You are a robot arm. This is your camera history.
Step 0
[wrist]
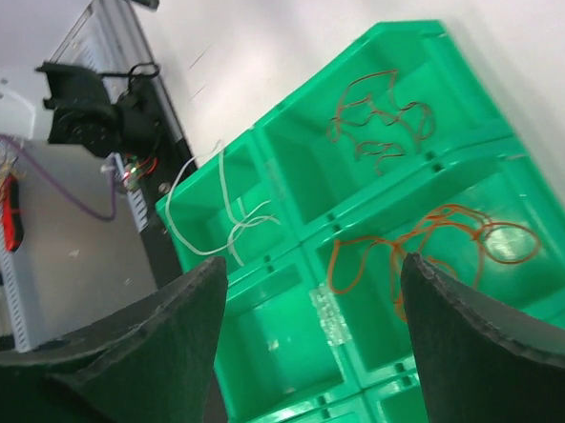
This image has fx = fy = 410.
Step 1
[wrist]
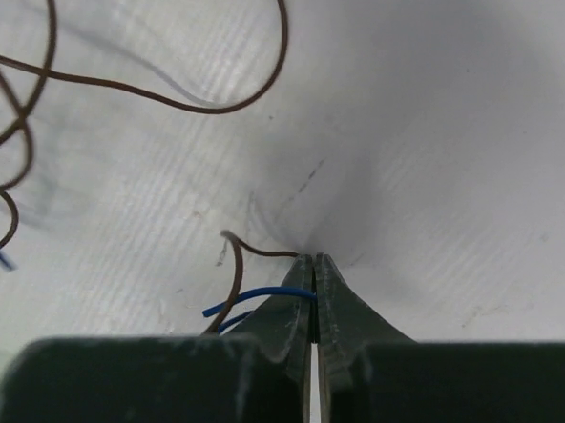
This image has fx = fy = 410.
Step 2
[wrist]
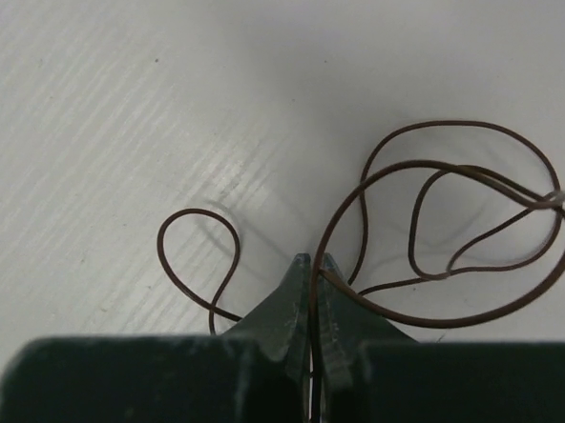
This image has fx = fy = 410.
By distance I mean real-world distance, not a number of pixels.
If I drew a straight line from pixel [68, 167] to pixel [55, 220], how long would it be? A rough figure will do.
2 cm
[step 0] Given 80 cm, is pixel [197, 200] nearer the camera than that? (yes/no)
Yes
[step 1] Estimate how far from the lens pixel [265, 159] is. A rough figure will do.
14 cm
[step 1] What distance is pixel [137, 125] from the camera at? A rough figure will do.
14 cm
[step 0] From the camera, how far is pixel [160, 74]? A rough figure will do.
59 cm
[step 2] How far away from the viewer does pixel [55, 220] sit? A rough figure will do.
16 cm
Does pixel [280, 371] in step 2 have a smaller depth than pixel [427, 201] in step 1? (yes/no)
Yes
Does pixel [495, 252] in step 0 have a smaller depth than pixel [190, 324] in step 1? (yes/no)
No
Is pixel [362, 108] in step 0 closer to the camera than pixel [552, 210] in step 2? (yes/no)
No
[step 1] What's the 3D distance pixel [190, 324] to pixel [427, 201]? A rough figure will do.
10 cm
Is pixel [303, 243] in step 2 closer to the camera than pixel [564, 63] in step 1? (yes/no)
No
